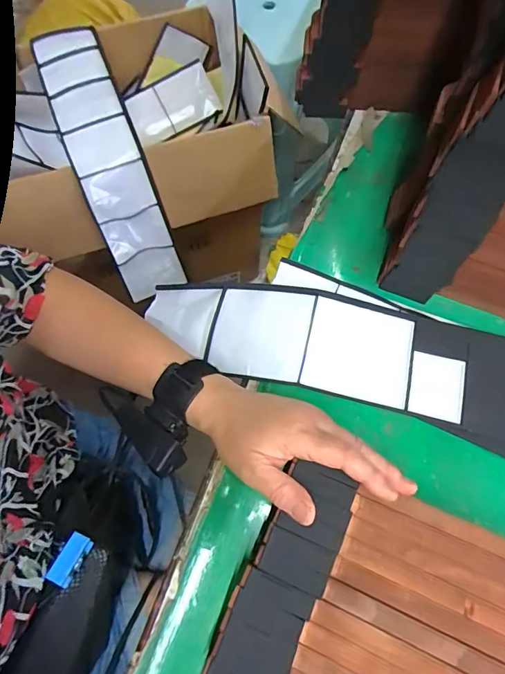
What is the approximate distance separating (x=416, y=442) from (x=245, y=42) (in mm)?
587

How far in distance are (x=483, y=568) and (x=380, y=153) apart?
422mm

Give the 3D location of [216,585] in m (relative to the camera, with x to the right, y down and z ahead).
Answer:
(-0.029, 0.199, 0.361)

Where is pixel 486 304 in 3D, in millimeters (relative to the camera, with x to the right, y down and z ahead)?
(225, -31, 432)

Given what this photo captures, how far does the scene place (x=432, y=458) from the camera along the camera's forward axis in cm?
39.6

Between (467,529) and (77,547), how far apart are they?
12.32 inches

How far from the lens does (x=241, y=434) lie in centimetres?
33.2

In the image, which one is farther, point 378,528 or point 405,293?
point 405,293

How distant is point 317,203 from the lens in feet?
1.59

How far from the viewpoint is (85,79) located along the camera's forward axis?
0.65 metres

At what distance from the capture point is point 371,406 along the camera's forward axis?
1.322 feet

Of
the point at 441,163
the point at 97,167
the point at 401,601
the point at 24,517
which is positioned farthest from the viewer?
the point at 97,167

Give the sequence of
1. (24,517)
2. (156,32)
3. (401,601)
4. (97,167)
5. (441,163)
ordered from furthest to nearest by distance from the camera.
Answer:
(156,32) > (97,167) > (24,517) > (401,601) > (441,163)

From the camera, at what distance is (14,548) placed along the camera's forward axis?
1.203 ft

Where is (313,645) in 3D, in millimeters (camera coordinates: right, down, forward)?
(41, 210, 306)

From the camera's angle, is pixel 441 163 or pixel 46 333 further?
pixel 46 333

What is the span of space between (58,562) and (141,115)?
0.74m

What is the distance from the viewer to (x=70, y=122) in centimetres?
62.8

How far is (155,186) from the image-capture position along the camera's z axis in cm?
65.5

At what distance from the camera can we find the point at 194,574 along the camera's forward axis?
1.189 feet

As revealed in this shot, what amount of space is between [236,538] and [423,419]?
0.19m

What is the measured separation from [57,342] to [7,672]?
27.5 cm
